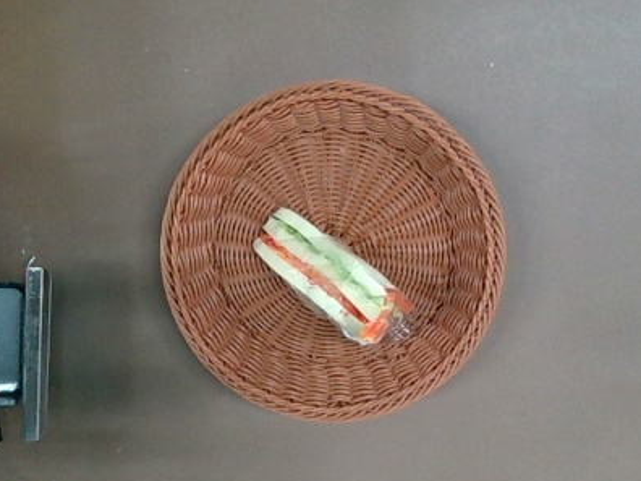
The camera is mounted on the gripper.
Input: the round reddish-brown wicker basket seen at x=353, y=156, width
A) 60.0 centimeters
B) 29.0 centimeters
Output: B
